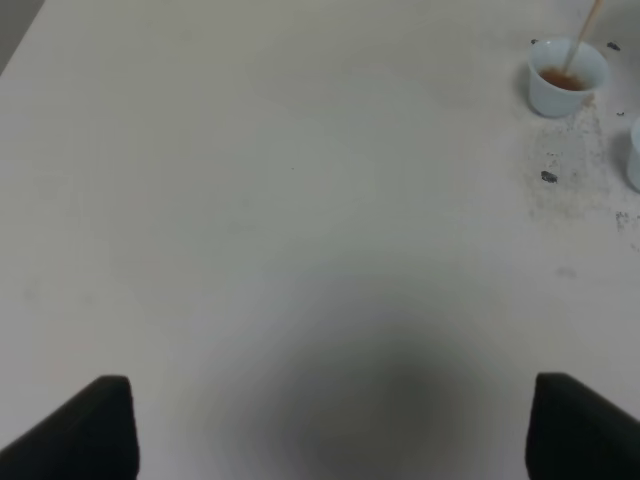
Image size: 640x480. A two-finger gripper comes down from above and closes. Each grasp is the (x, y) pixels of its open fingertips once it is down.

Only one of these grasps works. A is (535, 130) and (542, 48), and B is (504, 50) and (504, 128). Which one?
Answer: A

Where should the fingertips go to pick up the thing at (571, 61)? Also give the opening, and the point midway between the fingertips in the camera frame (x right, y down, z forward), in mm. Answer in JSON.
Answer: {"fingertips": [[504, 71], [607, 111]], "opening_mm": 80, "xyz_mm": [172, -114, 458]}

